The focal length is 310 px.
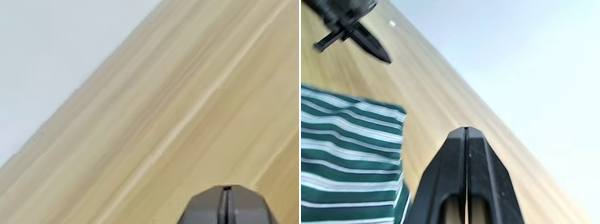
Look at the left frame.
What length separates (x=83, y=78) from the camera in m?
0.585

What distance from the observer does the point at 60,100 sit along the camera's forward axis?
57.8 centimetres

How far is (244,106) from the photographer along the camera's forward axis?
0.219 meters

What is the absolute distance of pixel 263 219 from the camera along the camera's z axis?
0.066m

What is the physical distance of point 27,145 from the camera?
546 millimetres

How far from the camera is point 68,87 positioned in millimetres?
581

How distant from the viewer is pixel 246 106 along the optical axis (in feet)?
0.713

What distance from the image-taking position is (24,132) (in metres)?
0.560

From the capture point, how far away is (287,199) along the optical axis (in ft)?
0.452

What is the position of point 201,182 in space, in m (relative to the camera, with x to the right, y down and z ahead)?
(0.033, 0.046, 0.196)
